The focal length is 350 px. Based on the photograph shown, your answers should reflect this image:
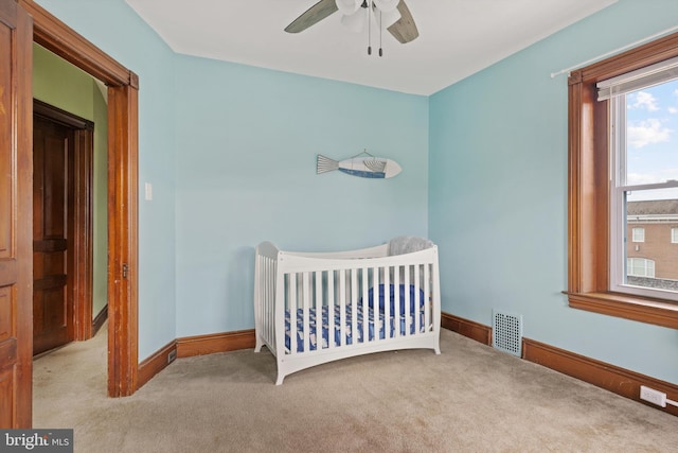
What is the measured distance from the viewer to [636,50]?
79.6 inches

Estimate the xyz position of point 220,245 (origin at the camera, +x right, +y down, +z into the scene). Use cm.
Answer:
(-98, 16, 289)

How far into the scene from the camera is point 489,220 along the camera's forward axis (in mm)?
3021

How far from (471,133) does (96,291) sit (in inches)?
154

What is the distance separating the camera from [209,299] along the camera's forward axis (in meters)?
2.86

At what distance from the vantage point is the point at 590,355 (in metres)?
2.26

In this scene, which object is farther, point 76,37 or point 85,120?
point 85,120

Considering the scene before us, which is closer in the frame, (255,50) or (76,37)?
(76,37)

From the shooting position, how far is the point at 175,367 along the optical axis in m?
2.53

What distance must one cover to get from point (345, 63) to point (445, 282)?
225 centimetres

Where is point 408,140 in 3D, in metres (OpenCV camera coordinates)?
(0.72, -0.89, 3.64)

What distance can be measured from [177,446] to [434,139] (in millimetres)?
3303

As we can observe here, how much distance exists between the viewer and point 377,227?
3502 millimetres

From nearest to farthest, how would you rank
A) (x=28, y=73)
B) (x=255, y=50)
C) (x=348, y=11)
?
(x=28, y=73)
(x=348, y=11)
(x=255, y=50)

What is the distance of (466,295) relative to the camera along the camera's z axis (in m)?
3.24

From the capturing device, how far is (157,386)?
87.8 inches

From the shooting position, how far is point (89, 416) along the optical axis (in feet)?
6.23

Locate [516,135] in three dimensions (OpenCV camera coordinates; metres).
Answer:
(1.41, -0.72, 2.77)

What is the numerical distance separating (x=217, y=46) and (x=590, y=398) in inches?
135

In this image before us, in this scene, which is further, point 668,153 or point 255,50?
point 255,50

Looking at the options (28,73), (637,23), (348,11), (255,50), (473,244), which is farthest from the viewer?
(473,244)

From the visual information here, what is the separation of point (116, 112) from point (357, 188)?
202 centimetres

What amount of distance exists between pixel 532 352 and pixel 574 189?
1231 millimetres
